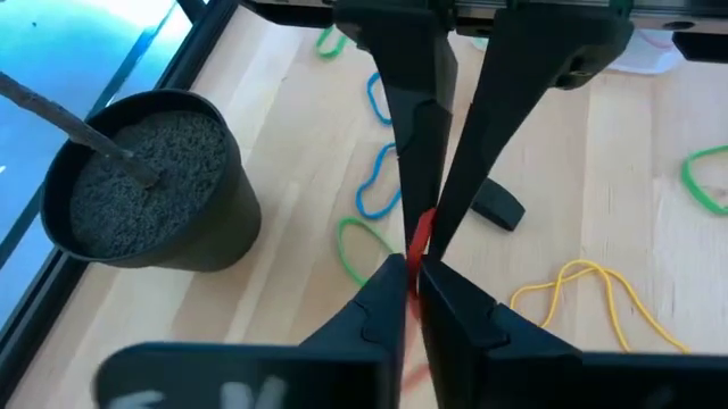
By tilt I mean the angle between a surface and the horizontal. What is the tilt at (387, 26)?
Roughly 66 degrees

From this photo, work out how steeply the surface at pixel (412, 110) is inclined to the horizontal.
Roughly 41 degrees

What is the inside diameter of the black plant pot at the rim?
Roughly 114 millimetres

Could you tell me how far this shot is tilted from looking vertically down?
Roughly 26 degrees

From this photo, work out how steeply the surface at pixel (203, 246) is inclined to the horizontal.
Roughly 77 degrees

